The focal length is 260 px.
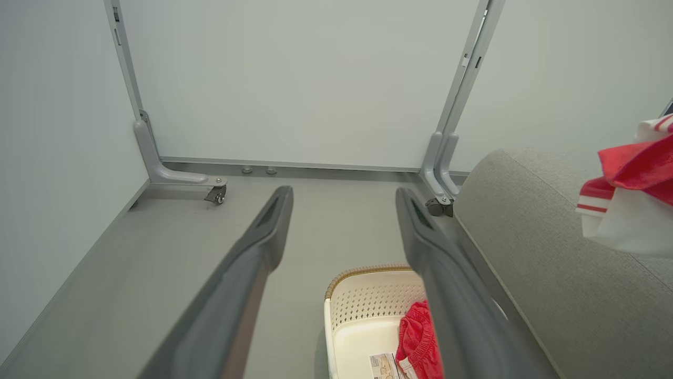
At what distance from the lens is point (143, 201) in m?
0.773

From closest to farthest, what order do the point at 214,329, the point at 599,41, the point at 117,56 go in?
1. the point at 214,329
2. the point at 117,56
3. the point at 599,41

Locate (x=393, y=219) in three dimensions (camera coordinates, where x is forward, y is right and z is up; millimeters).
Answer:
(848, 187, -126)

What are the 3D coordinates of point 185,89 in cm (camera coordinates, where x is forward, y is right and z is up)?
(73.8, -43.9, 27.0)

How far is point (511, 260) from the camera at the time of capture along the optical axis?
1.702 feet

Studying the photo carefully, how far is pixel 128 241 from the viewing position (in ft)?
2.124

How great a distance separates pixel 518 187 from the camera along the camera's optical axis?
0.535m

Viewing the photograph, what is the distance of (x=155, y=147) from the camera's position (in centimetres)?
75.8

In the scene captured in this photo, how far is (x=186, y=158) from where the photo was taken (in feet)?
2.807

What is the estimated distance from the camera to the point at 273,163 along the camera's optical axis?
91.2 centimetres

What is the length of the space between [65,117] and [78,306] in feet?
1.256

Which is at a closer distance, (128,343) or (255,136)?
(128,343)

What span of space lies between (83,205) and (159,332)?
0.293 meters

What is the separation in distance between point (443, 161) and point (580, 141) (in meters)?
0.608

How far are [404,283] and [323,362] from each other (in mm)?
218

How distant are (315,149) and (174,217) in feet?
1.582

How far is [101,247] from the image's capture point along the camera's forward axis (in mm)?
620

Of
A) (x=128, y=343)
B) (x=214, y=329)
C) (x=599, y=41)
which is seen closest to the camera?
(x=214, y=329)

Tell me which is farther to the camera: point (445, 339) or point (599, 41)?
point (599, 41)

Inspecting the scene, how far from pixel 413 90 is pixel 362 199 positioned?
0.401 m

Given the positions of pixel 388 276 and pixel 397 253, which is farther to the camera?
pixel 397 253

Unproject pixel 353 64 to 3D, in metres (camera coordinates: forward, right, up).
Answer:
(0.764, 0.051, 0.350)

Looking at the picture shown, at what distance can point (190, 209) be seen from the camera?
0.773m
